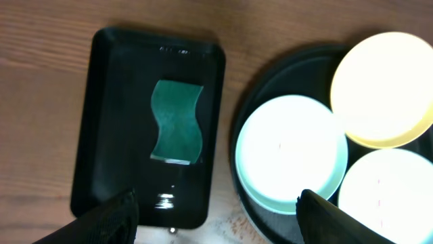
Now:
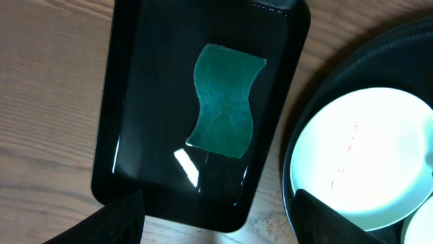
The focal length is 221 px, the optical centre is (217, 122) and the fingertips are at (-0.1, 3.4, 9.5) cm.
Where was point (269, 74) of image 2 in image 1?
[208, 97]
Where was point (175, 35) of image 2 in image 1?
[135, 77]
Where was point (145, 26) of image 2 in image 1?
[112, 74]
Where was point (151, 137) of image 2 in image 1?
[121, 157]
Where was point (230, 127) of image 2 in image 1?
[183, 138]
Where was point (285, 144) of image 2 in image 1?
[230, 149]
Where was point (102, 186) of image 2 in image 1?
[81, 204]
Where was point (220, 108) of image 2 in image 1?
[174, 125]
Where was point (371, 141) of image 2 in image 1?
[294, 136]
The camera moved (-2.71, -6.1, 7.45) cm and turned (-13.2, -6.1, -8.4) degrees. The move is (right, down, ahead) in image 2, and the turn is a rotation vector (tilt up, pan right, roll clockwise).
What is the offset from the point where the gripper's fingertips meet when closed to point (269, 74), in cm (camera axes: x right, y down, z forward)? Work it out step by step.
Same point in image 1: (208, 97)
Lens distortion: small
Corrected for the turn = (208, 97) rotated by (13.2, 6.1, 8.4) degrees = (240, 44)
Shift in y = 44 - 74 = -30 px
Pixels from centre = 44 - 122 = -78 px
Depth = (focal length * move down - pixels from centre * move ahead) / shift = (221 * (-6.1) - (-78) * 7.45) / (-30) = (-1348.1 - (-581.1)) / (-30) = -767 / (-30) = 25.6 cm
Right of the camera = (x - centre x) * depth / focal length = (269 - 217) * 25.6 / 221 = 6.0 cm
Down from the camera = (y - centre y) * depth / focal length = (74 - 122) * 25.6 / 221 = -5.6 cm
From the fingertips = (right, down, depth) - fingertips = (6.0, -5.6, 25.6) - (-0.1, 3.4, 9.5) = (6.1, -9.0, 16.1) cm
If I closed now, would that point be between the fingertips? no
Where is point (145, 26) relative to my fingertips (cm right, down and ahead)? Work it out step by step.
Same point in image 1: (112, 74)
Lens distortion: small
Corrected for the turn = (112, 74) rotated by (13.2, 6.1, 8.4) degrees = (144, 6)
Shift in y = 6 - 26 = -20 px
Pixels from centre = 6 - 122 = -116 px
Depth = (focal length * move down - pixels from centre * move ahead) / shift = (221 * (-6.1) - (-116) * 7.45) / (-20) = (-1348.1 - (-864.2)) / (-20) = -483.9 / (-20) = 24.2 cm
Right of the camera ≈ -8.1 cm
Down from the camera ≈ -10.6 cm
From the fingertips = (right, down, depth) - fingertips = (-8.1, -10.6, 24.2) - (-0.1, 3.4, 9.5) = (-8.0, -14.0, 14.7) cm
If I closed now, would that point be between the fingertips? no
